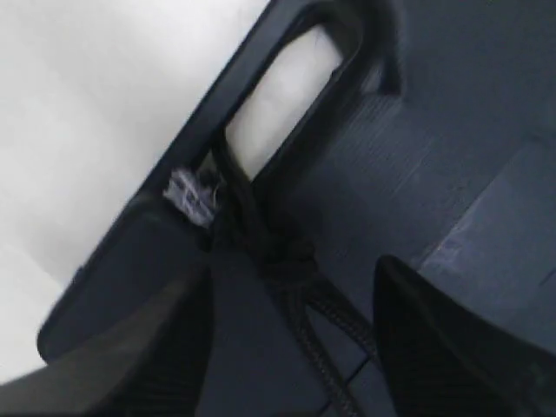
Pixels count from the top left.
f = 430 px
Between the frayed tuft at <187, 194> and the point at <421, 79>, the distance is 9.5 centimeters.
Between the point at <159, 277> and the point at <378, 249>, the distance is 8.4 centimeters.
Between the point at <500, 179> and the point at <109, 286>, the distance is 15.3 centimeters.
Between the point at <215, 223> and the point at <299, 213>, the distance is 3.2 centimeters.
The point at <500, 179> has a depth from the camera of 16.3 centimeters.
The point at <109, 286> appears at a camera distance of 16.1 centimeters.
